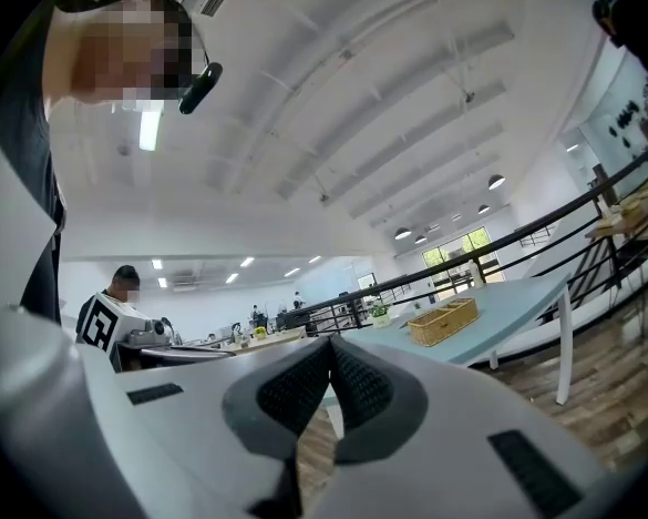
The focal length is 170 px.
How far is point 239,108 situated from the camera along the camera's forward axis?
167.5 cm

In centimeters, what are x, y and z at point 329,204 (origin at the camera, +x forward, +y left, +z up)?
(486.0, -15.9, 165.1)

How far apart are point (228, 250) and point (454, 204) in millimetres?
7361

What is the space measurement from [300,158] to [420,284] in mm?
6704

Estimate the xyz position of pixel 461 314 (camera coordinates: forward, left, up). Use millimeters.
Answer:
(547, -559, -231)

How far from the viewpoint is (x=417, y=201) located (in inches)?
216.25

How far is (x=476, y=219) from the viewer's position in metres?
4.855

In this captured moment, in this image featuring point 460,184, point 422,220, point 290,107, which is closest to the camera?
point 290,107

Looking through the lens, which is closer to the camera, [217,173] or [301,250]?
[217,173]

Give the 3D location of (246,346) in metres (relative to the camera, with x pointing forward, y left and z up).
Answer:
(1.758, 0.912, -1.020)

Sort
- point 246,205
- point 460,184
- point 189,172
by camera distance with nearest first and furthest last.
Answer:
point 189,172 → point 246,205 → point 460,184

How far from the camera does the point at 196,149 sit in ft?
6.371

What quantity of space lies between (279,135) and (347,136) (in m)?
1.283

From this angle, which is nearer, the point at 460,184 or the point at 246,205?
the point at 246,205

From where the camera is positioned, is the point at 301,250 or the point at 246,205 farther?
the point at 301,250

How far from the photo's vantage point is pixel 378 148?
337.6 centimetres

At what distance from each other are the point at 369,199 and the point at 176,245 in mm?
5363

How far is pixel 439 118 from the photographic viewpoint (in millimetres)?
2566

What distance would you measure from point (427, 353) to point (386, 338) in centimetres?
33.2

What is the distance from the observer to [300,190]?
3.978 meters

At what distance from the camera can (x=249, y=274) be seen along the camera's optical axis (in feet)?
18.252

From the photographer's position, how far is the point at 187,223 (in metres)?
2.222

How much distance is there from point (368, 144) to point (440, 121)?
1.807m
